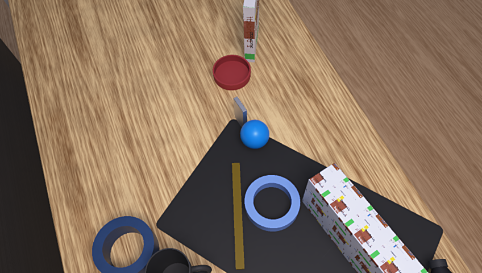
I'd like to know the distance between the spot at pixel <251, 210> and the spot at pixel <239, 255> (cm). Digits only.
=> 8.6
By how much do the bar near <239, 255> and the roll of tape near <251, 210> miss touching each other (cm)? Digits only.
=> 0.7
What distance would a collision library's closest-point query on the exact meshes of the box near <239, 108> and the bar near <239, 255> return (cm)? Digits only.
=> 8.2
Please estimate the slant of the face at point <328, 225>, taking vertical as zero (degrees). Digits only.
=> 0
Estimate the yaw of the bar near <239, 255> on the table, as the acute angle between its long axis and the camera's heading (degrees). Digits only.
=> 1
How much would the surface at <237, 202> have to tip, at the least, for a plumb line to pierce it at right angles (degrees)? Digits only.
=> 0
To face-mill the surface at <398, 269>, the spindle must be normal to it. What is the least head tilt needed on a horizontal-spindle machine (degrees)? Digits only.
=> 90
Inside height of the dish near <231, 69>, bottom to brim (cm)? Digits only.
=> 1.8
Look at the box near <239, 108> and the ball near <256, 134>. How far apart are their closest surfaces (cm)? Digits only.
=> 0.4
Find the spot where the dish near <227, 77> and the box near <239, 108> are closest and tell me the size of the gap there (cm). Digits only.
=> 7.0
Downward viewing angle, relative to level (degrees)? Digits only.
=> 62
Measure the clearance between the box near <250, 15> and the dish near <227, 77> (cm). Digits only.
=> 0.5
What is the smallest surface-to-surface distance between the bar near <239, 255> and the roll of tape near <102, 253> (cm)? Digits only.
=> 14.7
